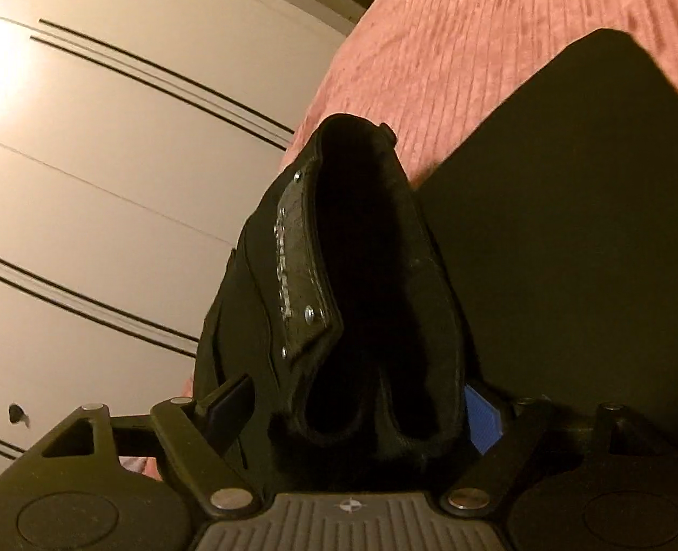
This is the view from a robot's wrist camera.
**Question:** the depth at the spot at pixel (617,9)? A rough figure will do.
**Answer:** Roughly 13 cm.

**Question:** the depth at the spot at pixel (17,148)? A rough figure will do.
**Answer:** Roughly 97 cm.

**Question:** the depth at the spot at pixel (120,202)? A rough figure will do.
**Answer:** Roughly 117 cm.

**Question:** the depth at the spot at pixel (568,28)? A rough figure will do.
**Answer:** Roughly 16 cm.

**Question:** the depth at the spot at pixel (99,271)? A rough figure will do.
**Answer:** Roughly 120 cm.

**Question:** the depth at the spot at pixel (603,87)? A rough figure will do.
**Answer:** Roughly 11 cm.

